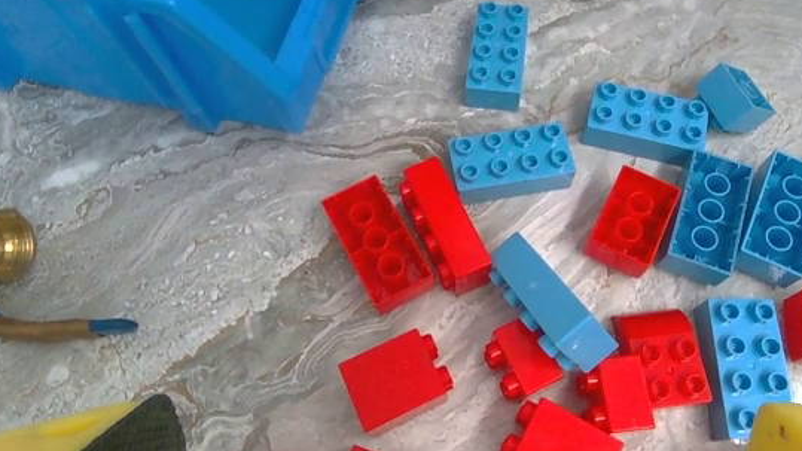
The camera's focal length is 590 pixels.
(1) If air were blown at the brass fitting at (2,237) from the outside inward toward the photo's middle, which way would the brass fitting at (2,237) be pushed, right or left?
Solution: Right
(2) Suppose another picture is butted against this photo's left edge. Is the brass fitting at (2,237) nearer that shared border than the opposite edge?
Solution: Yes
